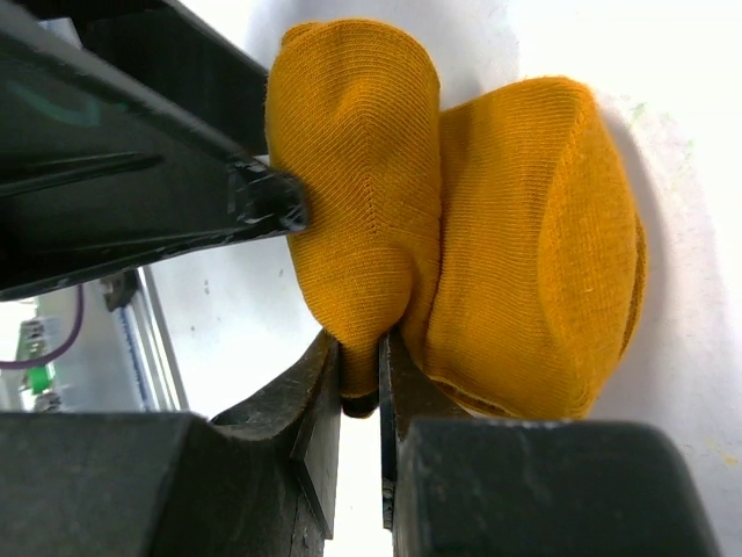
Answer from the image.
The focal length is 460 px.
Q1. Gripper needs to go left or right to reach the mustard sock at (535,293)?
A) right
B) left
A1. A

